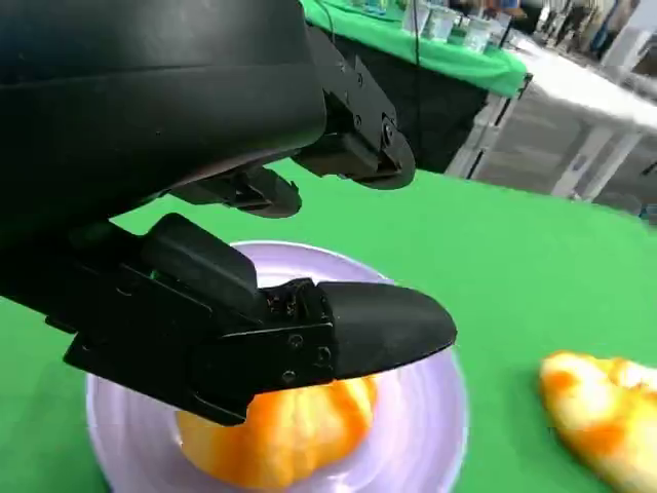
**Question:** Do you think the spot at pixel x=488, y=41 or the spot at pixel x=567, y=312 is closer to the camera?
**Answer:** the spot at pixel x=567, y=312

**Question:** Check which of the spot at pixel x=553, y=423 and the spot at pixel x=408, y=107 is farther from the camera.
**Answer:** the spot at pixel x=408, y=107

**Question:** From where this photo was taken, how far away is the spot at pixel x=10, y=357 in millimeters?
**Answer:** 207 millimetres

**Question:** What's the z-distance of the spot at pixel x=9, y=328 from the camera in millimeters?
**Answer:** 220 millimetres

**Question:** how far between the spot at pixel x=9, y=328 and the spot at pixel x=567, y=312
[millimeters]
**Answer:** 407 millimetres

